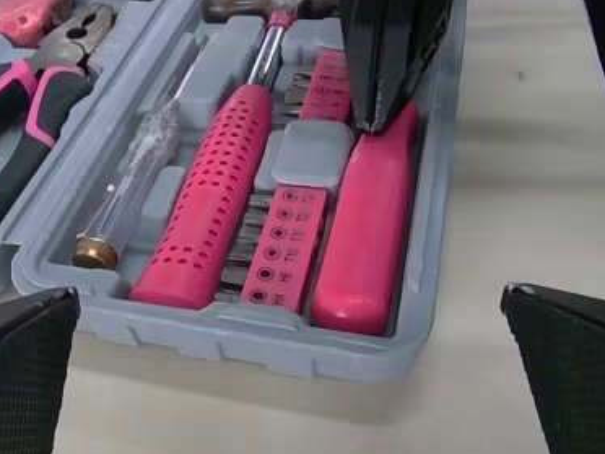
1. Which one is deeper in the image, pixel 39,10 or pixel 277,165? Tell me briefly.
Looks like pixel 39,10.
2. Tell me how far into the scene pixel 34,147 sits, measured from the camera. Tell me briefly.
Estimated at 21 centimetres.
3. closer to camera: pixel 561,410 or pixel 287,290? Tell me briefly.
The nearer one is pixel 561,410.
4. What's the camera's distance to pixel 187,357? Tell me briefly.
Roughly 18 centimetres.
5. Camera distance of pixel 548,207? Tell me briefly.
21 centimetres from the camera.
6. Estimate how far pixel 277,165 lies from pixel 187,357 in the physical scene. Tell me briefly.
Just about 6 centimetres.
